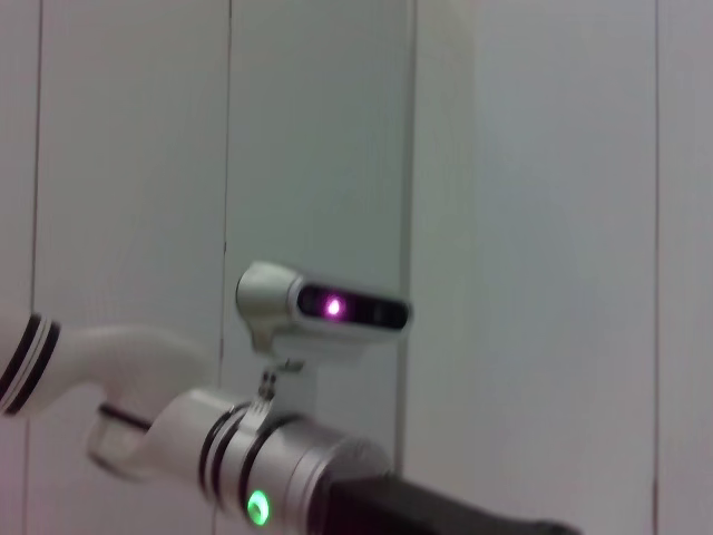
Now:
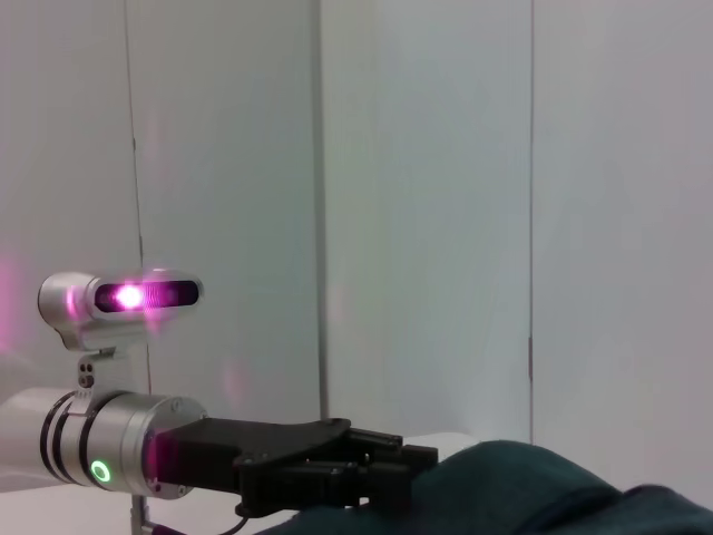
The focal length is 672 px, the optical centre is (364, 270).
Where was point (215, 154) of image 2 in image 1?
[301, 258]
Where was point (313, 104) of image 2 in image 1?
[402, 211]
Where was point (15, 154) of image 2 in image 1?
[109, 253]
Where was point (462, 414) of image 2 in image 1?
out of view
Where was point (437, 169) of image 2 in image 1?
[540, 279]
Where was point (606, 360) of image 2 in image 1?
out of view
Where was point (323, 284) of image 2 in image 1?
[404, 398]
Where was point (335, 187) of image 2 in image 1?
[422, 296]
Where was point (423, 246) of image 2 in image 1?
[522, 363]
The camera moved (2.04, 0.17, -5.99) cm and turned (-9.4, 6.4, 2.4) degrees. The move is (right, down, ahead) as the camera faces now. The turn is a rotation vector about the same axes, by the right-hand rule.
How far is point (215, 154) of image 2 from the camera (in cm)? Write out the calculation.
Match in image 1: (301, 258)
Lens distortion: small
Without the rotation = (301, 258) rotated by (9.4, -6.4, -2.4) degrees = (219, 150)
Parallax in x = 219 − 215 = 4 px, too small to triangulate
Estimated depth ≈ 131.7 cm
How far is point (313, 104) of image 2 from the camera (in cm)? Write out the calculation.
Match in image 1: (402, 211)
Lens distortion: small
Without the rotation = (402, 211) rotated by (9.4, -6.4, -2.4) degrees = (322, 97)
Parallax in x = 322 − 313 = 9 px, too small to triangulate
Estimated depth ≈ 132.5 cm
